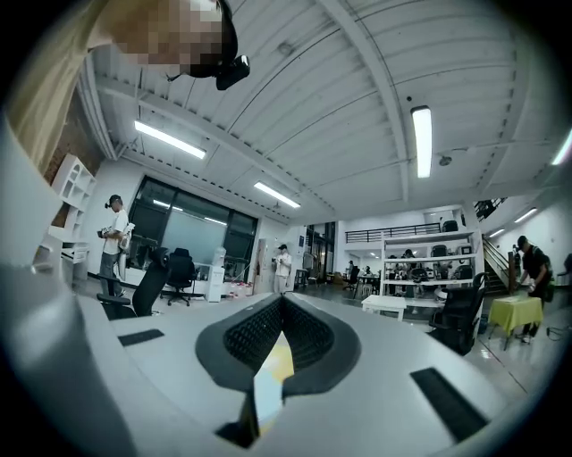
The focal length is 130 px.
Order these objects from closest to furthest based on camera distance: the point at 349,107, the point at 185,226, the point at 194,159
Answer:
the point at 349,107 → the point at 194,159 → the point at 185,226

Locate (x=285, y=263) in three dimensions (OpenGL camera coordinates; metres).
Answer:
(0.091, -1.261, -4.364)

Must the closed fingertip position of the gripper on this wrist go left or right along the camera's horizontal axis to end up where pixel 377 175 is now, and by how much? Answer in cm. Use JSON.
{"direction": "right", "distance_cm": 221.0}

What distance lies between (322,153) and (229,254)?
4325 mm

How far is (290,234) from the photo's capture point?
5.97m

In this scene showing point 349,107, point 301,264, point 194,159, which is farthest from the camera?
point 301,264

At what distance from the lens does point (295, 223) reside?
5.61 metres

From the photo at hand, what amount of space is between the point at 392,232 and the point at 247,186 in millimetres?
5337

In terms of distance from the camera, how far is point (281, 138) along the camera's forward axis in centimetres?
227.4

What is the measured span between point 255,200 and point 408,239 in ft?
15.64

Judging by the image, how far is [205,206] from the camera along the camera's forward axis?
4475mm

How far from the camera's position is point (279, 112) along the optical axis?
177.0cm

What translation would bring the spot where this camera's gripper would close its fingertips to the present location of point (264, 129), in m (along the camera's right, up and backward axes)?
(-0.311, 1.777, -2.014)

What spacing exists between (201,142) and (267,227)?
379.2cm

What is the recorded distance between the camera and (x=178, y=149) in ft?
8.54

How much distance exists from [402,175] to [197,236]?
6.01 m

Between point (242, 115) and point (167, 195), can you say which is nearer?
point (242, 115)

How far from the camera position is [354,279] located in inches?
191.55

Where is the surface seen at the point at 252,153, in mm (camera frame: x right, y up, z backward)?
(-627, 1509, -2573)

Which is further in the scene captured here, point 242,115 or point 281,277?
point 281,277

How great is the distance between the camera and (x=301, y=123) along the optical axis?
75.25 inches

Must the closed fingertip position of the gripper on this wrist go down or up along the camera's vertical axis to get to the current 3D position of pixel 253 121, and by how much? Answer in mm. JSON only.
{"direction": "up", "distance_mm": 1843}

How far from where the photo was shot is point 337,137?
2047 millimetres

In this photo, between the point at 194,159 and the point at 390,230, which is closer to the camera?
the point at 194,159

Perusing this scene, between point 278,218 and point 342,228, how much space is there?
273.6 cm

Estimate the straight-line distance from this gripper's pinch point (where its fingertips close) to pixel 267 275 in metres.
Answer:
4.68

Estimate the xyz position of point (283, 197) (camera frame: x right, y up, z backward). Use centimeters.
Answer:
(2.5, 72.0, -342.4)
